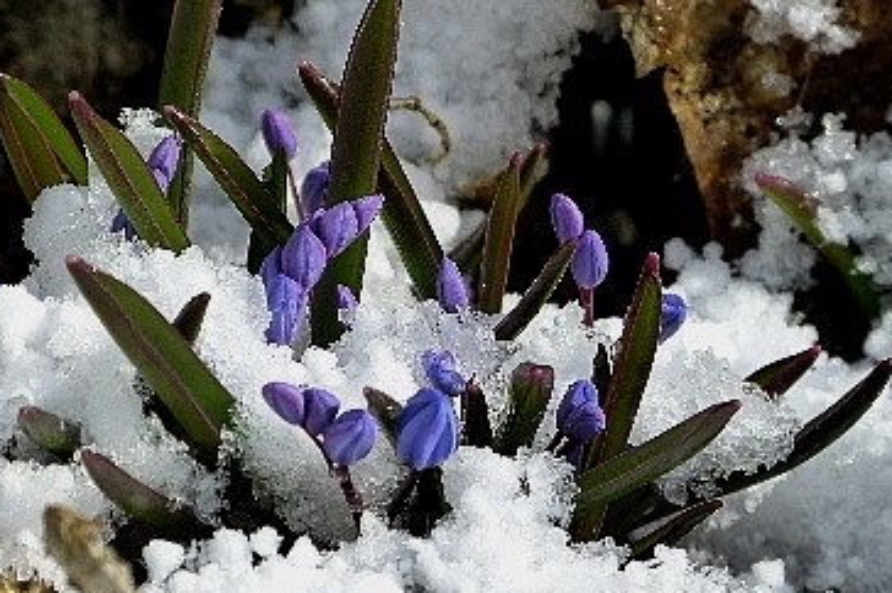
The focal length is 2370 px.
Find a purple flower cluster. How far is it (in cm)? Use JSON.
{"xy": [309, 263], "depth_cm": 33.3}
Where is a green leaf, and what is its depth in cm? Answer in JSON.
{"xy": [361, 140], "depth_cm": 35.1}
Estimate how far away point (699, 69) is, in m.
0.43
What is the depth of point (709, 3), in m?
0.43
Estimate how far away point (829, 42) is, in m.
0.43
